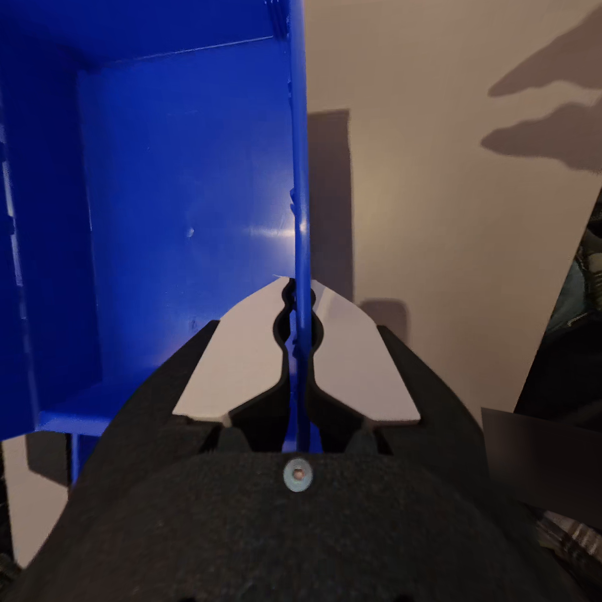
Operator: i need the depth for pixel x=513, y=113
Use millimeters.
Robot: Estimated at 216 millimeters.
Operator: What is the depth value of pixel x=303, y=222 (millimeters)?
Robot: That's 100 millimeters.
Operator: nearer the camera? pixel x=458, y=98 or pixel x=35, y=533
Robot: pixel x=458, y=98
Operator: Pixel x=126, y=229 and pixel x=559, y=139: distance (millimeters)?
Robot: The distance is about 368 millimeters.
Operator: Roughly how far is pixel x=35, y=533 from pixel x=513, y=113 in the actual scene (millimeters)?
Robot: Just about 983 millimeters.
